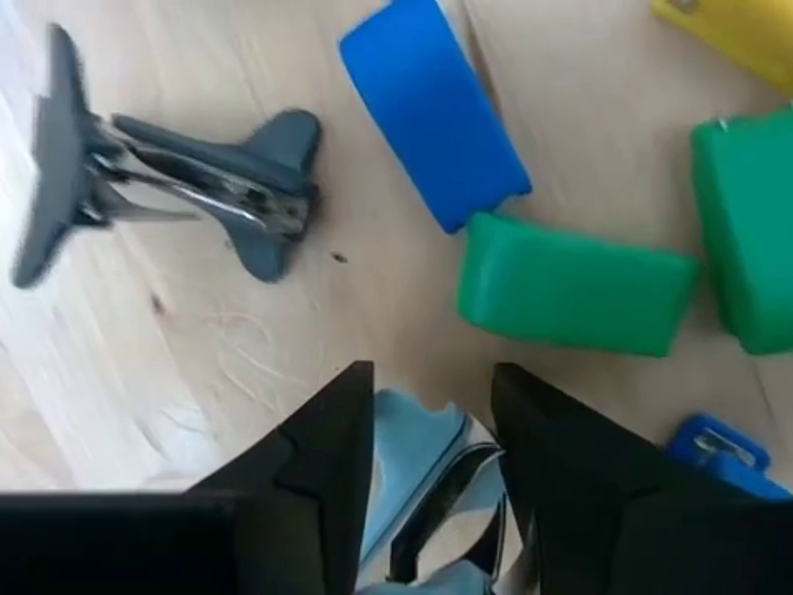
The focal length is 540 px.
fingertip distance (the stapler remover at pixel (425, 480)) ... 0.018 meters
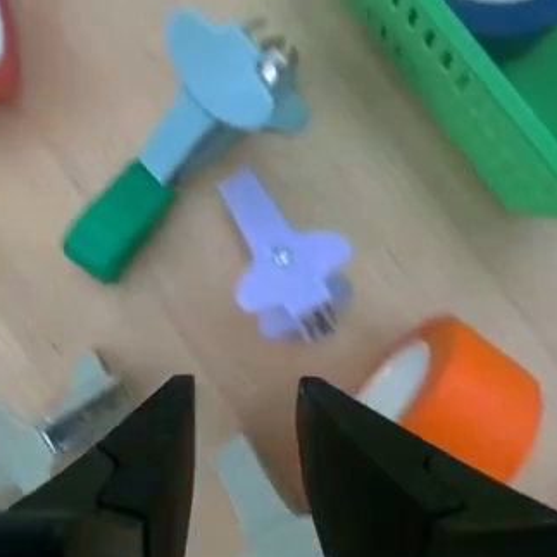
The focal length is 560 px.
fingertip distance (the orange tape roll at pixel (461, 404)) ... 0.051 meters
